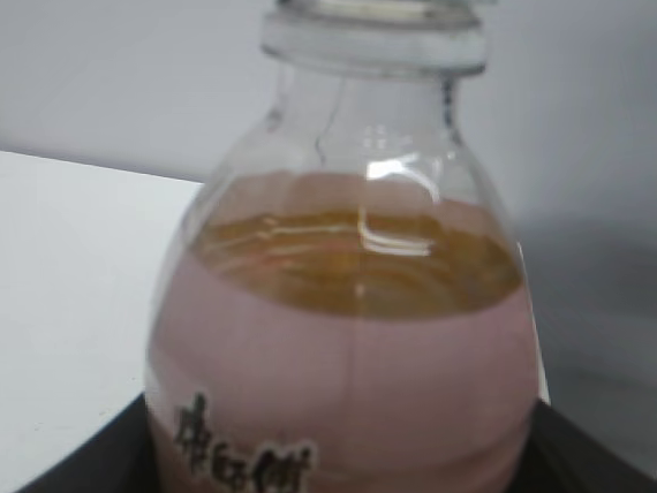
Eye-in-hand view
How far back is pixel (617, 201) relative to pixel (134, 370), as seen by the camera?
How much farther pixel (617, 201) is than pixel (134, 370) from the camera: 174 millimetres.
Determine whether pixel (90, 281) is positioned at a distance of less than 300 millimetres from the camera. True or false?
False.
Please give distance of pixel (134, 370) from pixel (83, 59).
The distance from pixel (134, 370) to pixel (83, 59) is 408 millimetres.
Range to pixel (83, 59)?
The distance from the camera to pixel (83, 59) comes out to 586 millimetres.
What's the z-distance of pixel (606, 184) from the camera?
The distance between the lens and pixel (606, 184) is 482 millimetres.
Estimate the distance from the camera to pixel (63, 311).
The camera sees pixel (63, 311) at a depth of 359 millimetres.
Tell me the distance between the camera and pixel (515, 84).
In this image, the depth of pixel (515, 84) is roughly 470 millimetres.
